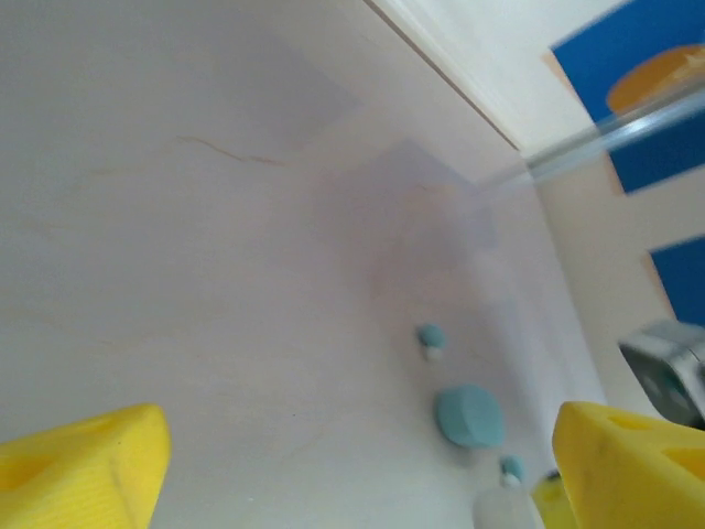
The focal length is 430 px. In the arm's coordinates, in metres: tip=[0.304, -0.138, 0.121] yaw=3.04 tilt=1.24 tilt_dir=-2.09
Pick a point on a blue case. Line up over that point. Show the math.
Blue case: pixel (468, 414)
Where the gripper would land: (131, 474)
Gap right in the picture: about 0.205 m
Gap up in the picture: about 0.056 m
Picture right, in the arm's axes = (cos(yaw), sin(yaw)) = (cos(3.04), sin(3.04)) = (-0.995, 0.101)
Picture up, in the arm's axes = (-sin(yaw), cos(yaw)) = (-0.101, -0.995)
Move = gap right * picture right + gap up * picture up = 0.205 * (-0.995, 0.101) + 0.056 * (-0.101, -0.995) = (-0.210, -0.035) m
Goal = tip + move = (0.304, -0.138) + (-0.210, -0.035) = (0.094, -0.173) m
Length of the move = sqrt((-0.210)^2 + (-0.035)^2) = 0.213 m
Lined up before moving (within 0.02 m)? 0.213 >= 0.02, so no
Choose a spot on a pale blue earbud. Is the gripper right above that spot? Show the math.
Pale blue earbud: pixel (430, 336)
Where the gripper would land: (131, 474)
Gap right in the picture: about 0.188 m
Gap up in the picture: about 0.112 m
Picture right, in the arm's axes = (cos(yaw), sin(yaw)) = (cos(3.04), sin(3.04)) = (-0.995, 0.101)
Picture up, in the arm's axes = (-sin(yaw), cos(yaw)) = (-0.101, -0.995)
Move = gap right * picture right + gap up * picture up = 0.188 * (-0.995, 0.101) + 0.112 * (-0.101, -0.995) = (-0.198, -0.092) m
Goal = tip + move = (0.304, -0.138) + (-0.198, -0.092) = (0.106, -0.230) m
Length of the move = sqrt((-0.198)^2 + (-0.092)^2) = 0.218 m
Lined up (within 0.02 m)? 0.218 >= 0.02, so no
